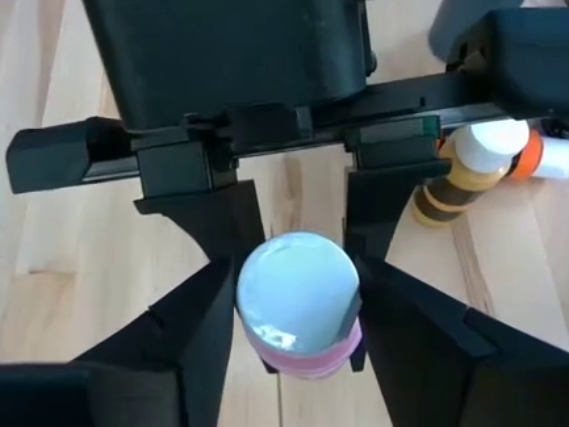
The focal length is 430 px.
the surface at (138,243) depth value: 286 mm
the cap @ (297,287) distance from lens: 96 mm
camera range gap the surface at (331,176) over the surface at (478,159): 94 mm
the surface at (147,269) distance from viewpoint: 280 mm
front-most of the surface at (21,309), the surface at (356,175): the surface at (356,175)
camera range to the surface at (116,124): 141 mm
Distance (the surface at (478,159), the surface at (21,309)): 286 mm
